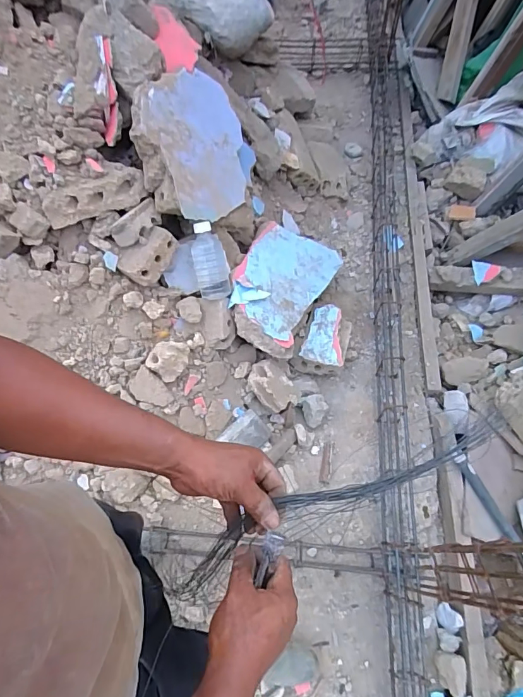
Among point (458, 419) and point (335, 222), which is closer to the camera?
point (458, 419)

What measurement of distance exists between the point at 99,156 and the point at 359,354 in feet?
3.372

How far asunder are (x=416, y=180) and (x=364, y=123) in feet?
1.586

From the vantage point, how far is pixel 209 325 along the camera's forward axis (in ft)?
4.256

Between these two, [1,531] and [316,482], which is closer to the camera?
[1,531]

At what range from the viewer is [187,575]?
1.145 meters

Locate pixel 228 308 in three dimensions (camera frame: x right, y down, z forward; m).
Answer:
(-0.098, -0.120, 1.297)

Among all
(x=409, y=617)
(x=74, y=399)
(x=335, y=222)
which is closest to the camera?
(x=74, y=399)

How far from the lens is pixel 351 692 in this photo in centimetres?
107.6

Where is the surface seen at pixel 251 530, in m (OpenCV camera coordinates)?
(-0.011, 0.207, 0.476)

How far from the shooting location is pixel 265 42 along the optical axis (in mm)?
1772

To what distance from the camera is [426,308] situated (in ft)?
5.441

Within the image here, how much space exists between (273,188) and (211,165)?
48.8cm

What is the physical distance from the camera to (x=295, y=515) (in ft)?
4.261

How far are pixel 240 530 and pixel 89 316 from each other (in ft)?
3.041

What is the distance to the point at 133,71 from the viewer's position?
42.44 inches

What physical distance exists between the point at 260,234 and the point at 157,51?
0.564 meters

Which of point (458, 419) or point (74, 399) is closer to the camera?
point (74, 399)

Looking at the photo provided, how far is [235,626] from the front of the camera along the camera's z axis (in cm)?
38.6

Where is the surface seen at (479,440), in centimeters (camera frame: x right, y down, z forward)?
(71.9, 30.6, 138.6)

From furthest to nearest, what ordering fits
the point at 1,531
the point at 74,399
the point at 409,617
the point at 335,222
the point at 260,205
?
the point at 335,222, the point at 260,205, the point at 409,617, the point at 74,399, the point at 1,531

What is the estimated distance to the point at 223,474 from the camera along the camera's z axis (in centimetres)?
44.1

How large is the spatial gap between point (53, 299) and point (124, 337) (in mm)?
213
